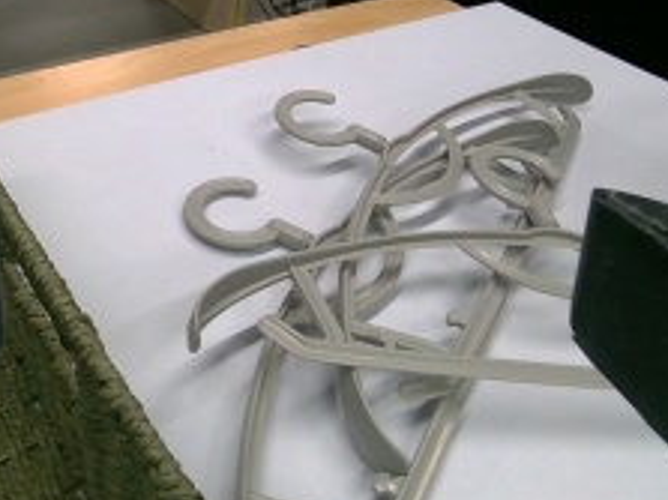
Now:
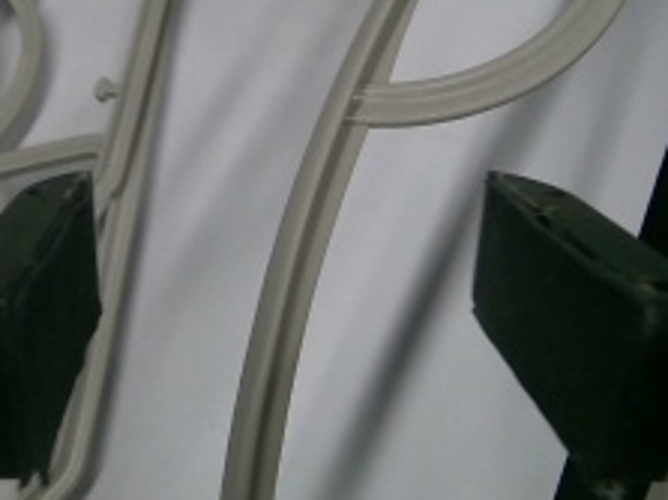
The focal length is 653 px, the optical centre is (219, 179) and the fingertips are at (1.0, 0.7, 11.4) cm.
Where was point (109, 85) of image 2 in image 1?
[459, 317]
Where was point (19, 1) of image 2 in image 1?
[389, 225]
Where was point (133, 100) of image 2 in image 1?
[478, 335]
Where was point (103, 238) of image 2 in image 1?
[426, 425]
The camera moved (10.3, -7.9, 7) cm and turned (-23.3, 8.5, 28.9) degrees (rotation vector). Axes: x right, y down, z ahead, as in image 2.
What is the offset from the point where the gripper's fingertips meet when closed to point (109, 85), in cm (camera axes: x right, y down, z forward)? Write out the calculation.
Same point in image 1: (459, 317)
Lens distortion: small
Corrected for the turn = (459, 317) rotated by (23.3, -8.5, -28.9) degrees = (332, -51)
Parallax in x = 332 − 109 = 223 px
Pixels from centre = 332 − 219 = 113 px
Depth = (focal length × move right − pixels from centre × move ahead) ÷ parallax = (653 × 10.3 − 113 × 7) ÷ 223 = (6725.9 − 791) ÷ 223 = 5934.9 ÷ 223 = 26.6 cm
Right of the camera = (x − centre x) × depth ÷ focal length = (109 − 219) × 26.6 ÷ 653 = -4.5 cm
Down from the camera = (y − centre y) × depth ÷ focal length = (85 − 179) × 26.6 ÷ 653 = -3.8 cm
Offset = (right, down, depth) − fingertips = (-4.5, -3.8, 26.6) − (1.0, 0.7, 11.4) = (-5.5, -4.5, 15.2) cm
Would the fingertips close on that exact spot? no
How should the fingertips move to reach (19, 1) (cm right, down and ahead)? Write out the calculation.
Same point in image 1: (389, 225)
Lens distortion: small
Corrected for the turn = (389, 225) rotated by (23.3, -8.5, -28.9) degrees = (233, -106)
Parallax in x = 233 − 19 = 214 px
Pixels from centre = 233 − 219 = 14 px
Depth = (focal length × move right − pixels from centre × move ahead) ÷ parallax = (653 × 10.3 − 14 × 7) ÷ 214 = (6725.9 − 98) ÷ 214 = 6627.9 ÷ 214 = 31.0 cm
Right of the camera = (x − centre x) × depth ÷ focal length = (19 − 219) × 31.0 ÷ 653 = -9.5 cm
Down from the camera = (y − centre y) × depth ÷ focal length = (1 − 179) × 31.0 ÷ 653 = -8.5 cm
Offset = (right, down, depth) − fingertips = (-9.5, -8.5, 31.0) − (1.0, 0.7, 11.4) = (-10.5, -9.2, 19.6) cm
Would the fingertips close on that exact spot? no
